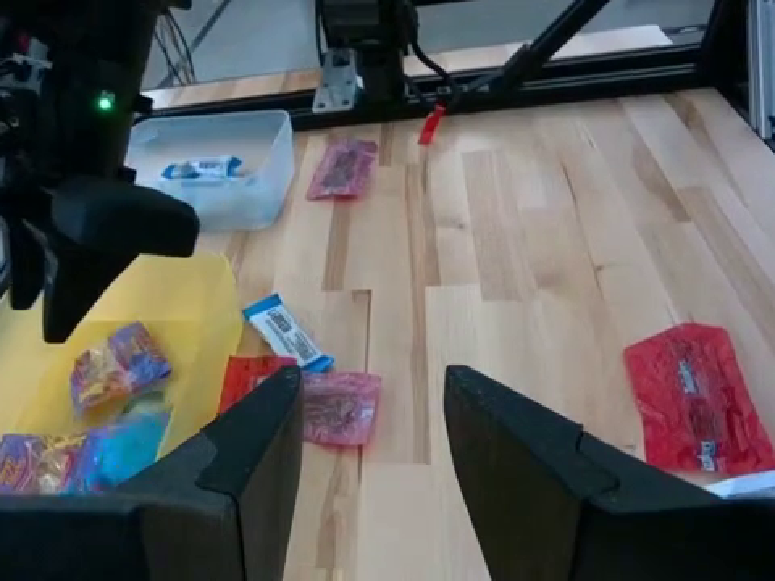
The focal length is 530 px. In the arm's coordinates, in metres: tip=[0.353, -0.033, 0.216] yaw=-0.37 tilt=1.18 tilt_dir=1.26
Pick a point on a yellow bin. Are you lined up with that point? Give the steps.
Yellow bin: at (173, 292)
Spot straight below the gripper: below the picture
Gap right in the picture ≈ -0.168 m
Gap up in the picture ≈ 0.253 m
Picture right, in the arm's axes = (cos(yaw), sin(yaw)) = (cos(-0.37), sin(-0.37)) = (0.932, -0.362)
Picture up, in the arm's axes = (-sin(yaw), cos(yaw)) = (0.362, 0.932)
Move = gap right × picture right + gap up × picture up = -0.168 × (0.932, -0.362) + 0.253 × (0.362, 0.932) = (-0.065, 0.297) m
New position = tip + move = (0.353, -0.033) + (-0.065, 0.297) = (0.288, 0.264) m
Distance to move = √((-0.065)² + 0.297²) = 0.304 m
Lined up (within 0.02 m)? 0.304 ≥ 0.02, so no
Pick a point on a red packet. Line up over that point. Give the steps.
Red packet: at (704, 433)
Spot straight below the gripper: below the picture
Gap right in the picture ≈ 0.179 m
Gap up in the picture ≈ 0.098 m
Picture right, in the arm's axes = (cos(yaw), sin(yaw)) = (cos(-0.37), sin(-0.37)) = (0.932, -0.362)
Picture up, in the arm's axes = (-sin(yaw), cos(yaw)) = (0.362, 0.932)
Move = gap right × picture right + gap up × picture up = 0.179 × (0.932, -0.362) + 0.098 × (0.362, 0.932) = (0.202, 0.027) m
New position = tip + move = (0.353, -0.033) + (0.202, 0.027) = (0.555, -0.006) m
Distance to move = √(0.202² + 0.027²) = 0.204 m
Already lined up (within 0.02 m)? 0.204 ≥ 0.02, so no
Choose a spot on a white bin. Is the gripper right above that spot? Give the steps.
White bin: at (238, 202)
Spot straight below the gripper: below the picture
Gap right in the picture ≈ -0.124 m
Gap up in the picture ≈ 0.365 m
Picture right, in the arm's axes = (cos(yaw), sin(yaw)) = (cos(-0.37), sin(-0.37)) = (0.932, -0.362)
Picture up, in the arm's axes = (-sin(yaw), cos(yaw)) = (0.362, 0.932)
Move = gap right × picture right + gap up × picture up = -0.124 × (0.932, -0.362) + 0.365 × (0.362, 0.932) = (0.017, 0.385) m
New position = tip + move = (0.353, -0.033) + (0.017, 0.385) = (0.370, 0.352) m
Distance to move = √(0.017² + 0.385²) = 0.385 m
Lined up (within 0.02 m)? 0.385 ≥ 0.02, so no
